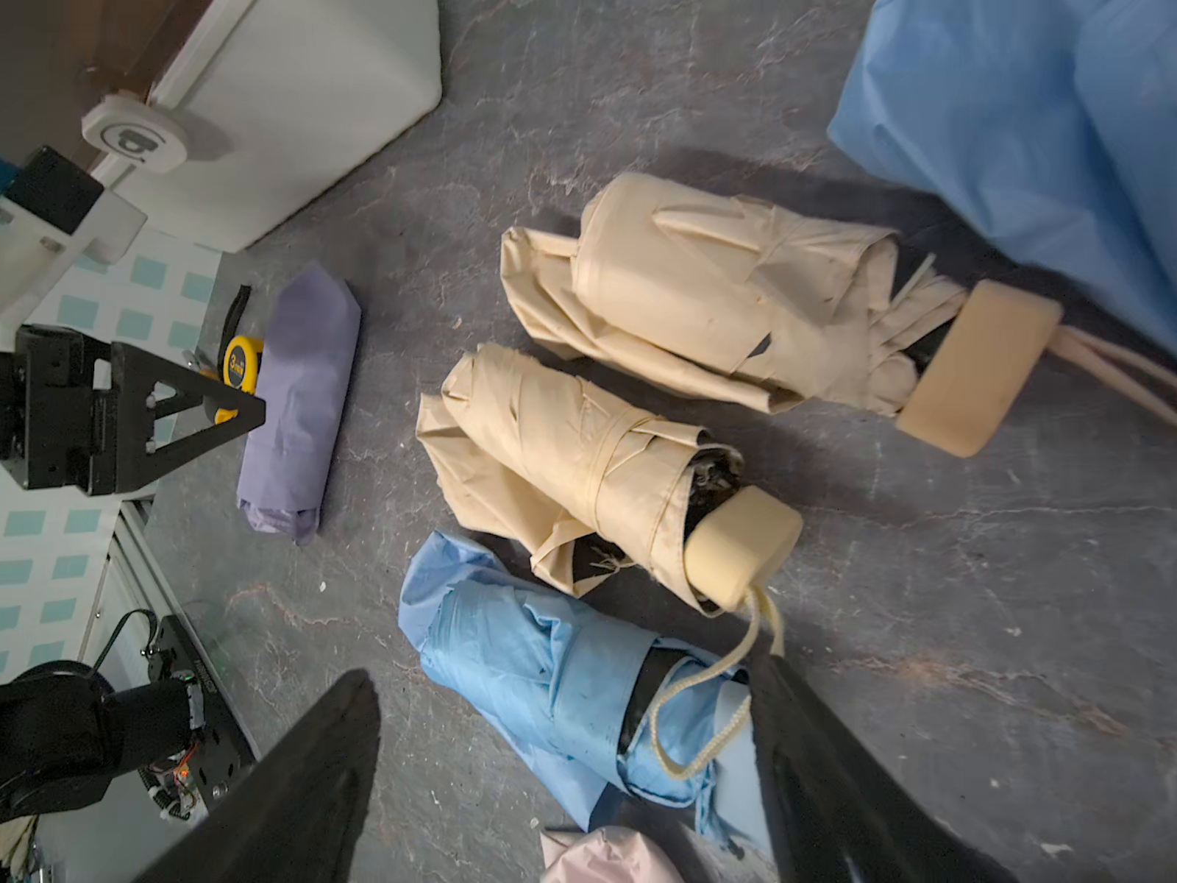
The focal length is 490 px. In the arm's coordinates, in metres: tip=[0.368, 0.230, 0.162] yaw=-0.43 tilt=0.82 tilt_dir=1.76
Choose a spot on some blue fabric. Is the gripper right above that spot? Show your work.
Blue fabric: at (543, 660)
Where the gripper would land: (736, 602)
Error right in the picture: about -0.072 m
Error up in the picture: about -0.022 m
Picture right, in the arm's axes = (cos(yaw), sin(yaw)) = (cos(-0.43), sin(-0.43)) = (0.909, -0.417)
Picture up, in the arm's axes = (-sin(yaw), cos(yaw)) = (0.417, 0.909)
Move = error right * picture right + error up * picture up = -0.072 * (0.909, -0.417) + (-0.022) * (0.417, 0.909) = (-0.075, 0.010) m
Target = tip + move = (0.368, 0.230) + (-0.075, 0.010) = (0.293, 0.240) m
Length of the move = sqrt((-0.075)^2 + 0.010^2) = 0.076 m
Lined up (within 0.02 m)? 0.076 >= 0.02, so no
